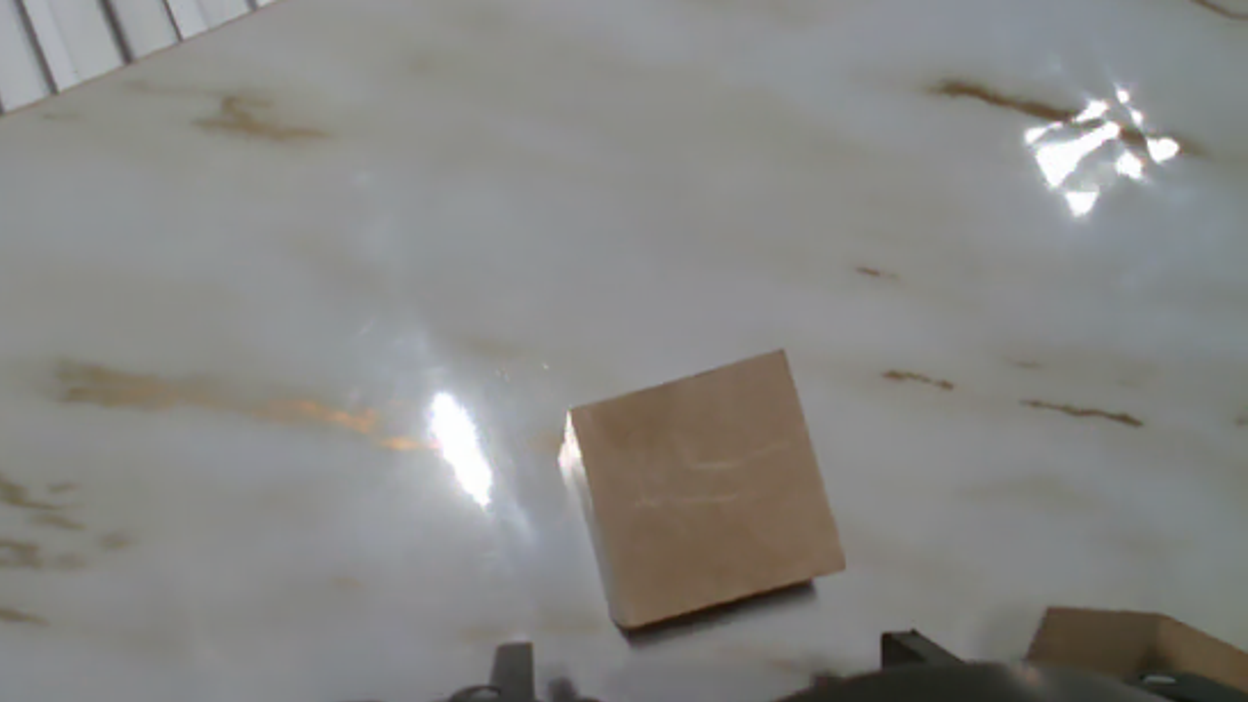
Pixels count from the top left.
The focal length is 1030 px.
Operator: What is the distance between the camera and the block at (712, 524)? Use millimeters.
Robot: Roughly 262 millimeters from the viewpoint.
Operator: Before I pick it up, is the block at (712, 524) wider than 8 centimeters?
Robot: nope
